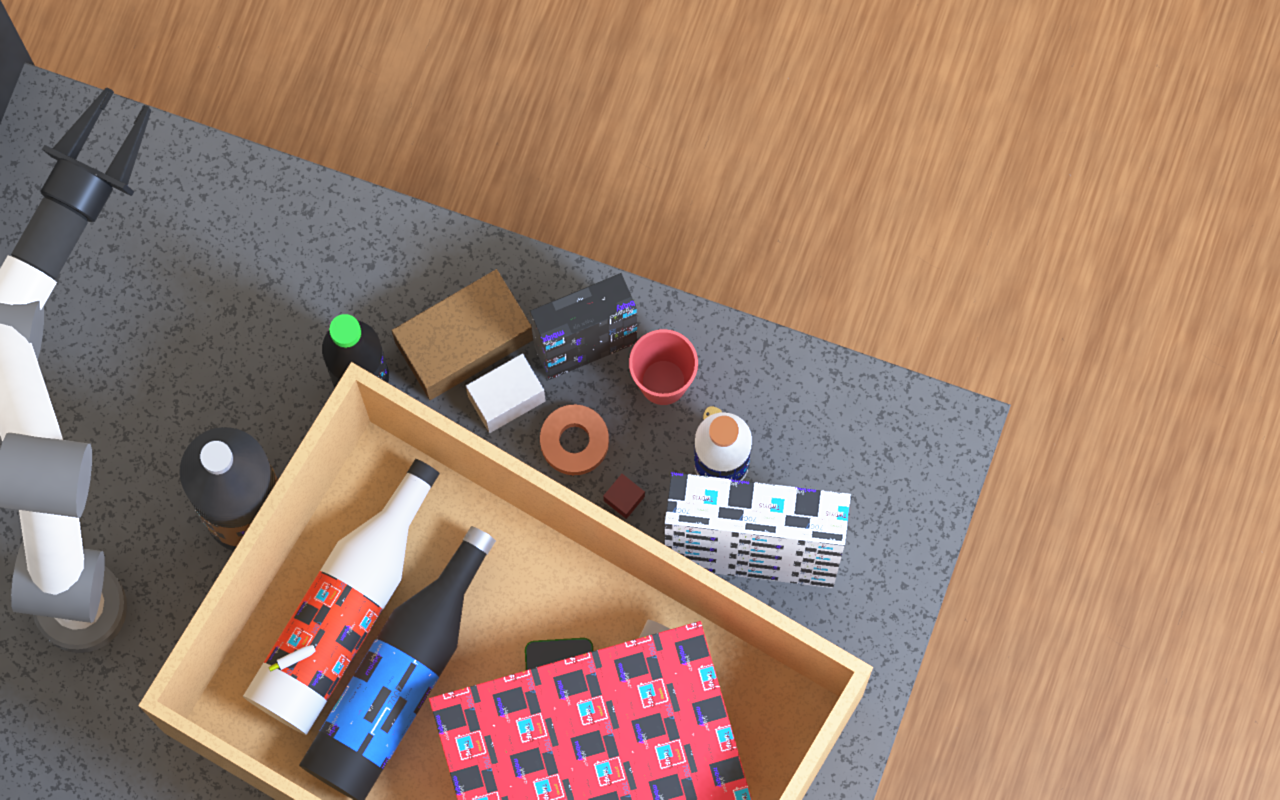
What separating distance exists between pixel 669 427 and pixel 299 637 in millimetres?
449

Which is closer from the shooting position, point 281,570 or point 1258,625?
point 281,570

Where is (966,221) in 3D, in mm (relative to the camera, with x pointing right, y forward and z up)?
(402, 5258, 220)

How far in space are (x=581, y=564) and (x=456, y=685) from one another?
7.10 inches

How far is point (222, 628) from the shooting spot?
169.73 inches

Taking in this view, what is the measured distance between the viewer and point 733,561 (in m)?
4.342

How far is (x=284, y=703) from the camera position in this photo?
4331 mm

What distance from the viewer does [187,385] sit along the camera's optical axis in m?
4.476

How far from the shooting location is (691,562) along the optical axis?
4214 millimetres

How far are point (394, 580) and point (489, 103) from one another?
1.069 metres

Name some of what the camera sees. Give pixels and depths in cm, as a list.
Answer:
- bottle (340, 609): 434.9 cm

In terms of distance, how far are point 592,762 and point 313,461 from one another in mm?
411

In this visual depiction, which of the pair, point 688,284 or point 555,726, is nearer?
point 555,726

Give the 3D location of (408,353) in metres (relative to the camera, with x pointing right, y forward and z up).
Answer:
(-0.239, 4.415, 0.048)

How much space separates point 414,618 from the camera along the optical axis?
4348mm

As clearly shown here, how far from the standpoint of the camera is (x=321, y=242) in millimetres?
4506

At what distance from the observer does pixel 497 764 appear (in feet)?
14.041

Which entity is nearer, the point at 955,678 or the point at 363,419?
the point at 363,419
